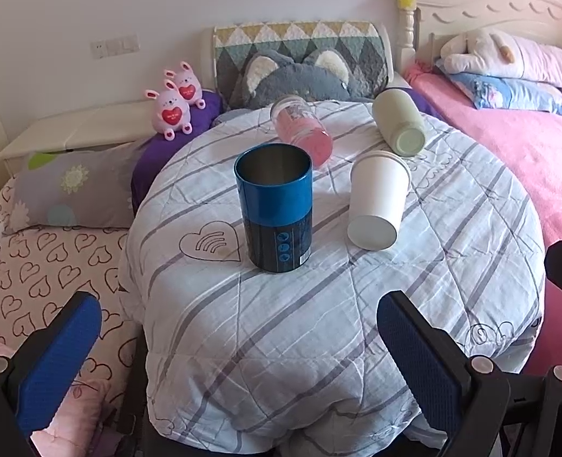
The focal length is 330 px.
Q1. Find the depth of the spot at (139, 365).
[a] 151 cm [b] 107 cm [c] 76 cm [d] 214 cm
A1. c

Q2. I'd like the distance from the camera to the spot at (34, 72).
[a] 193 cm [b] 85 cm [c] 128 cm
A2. c

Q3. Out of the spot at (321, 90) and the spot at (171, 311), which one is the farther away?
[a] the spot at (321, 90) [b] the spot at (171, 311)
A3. a

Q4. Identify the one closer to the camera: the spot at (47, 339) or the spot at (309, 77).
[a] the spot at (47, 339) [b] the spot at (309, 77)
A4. a

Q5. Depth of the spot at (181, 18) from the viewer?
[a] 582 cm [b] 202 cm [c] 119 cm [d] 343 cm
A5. c

